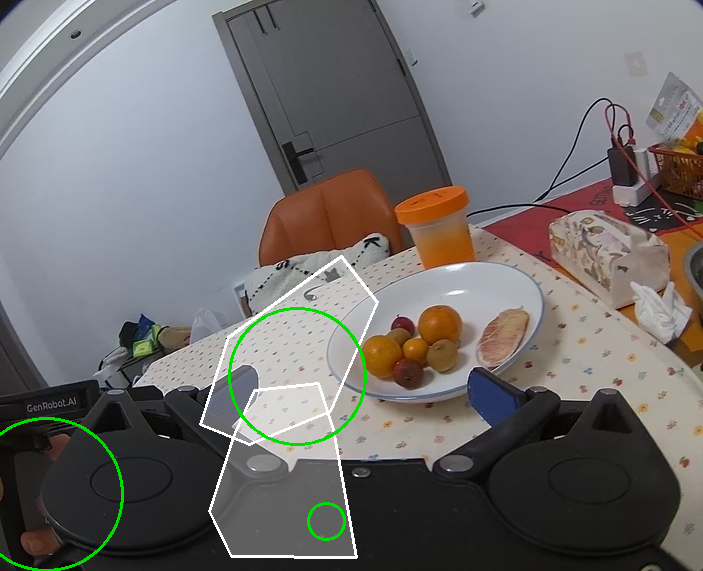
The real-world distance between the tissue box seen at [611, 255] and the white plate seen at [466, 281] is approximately 160 millimeters.
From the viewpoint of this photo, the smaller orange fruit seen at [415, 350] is 272 millimeters away.
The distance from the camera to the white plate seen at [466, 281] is 345 millimeters.
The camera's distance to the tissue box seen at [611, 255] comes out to 222 millimeters.
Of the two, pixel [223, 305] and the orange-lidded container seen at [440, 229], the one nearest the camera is the orange-lidded container seen at [440, 229].
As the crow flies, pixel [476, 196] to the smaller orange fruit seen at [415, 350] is 1420 millimeters.
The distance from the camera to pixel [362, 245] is 874 millimeters.
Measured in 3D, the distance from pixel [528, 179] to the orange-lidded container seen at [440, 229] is 871 millimeters.
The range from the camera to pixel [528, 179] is 1028 millimeters.
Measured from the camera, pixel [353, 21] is 1337 millimeters away.
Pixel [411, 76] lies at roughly 1479 millimeters from the camera.
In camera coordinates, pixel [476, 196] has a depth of 1493 millimeters.
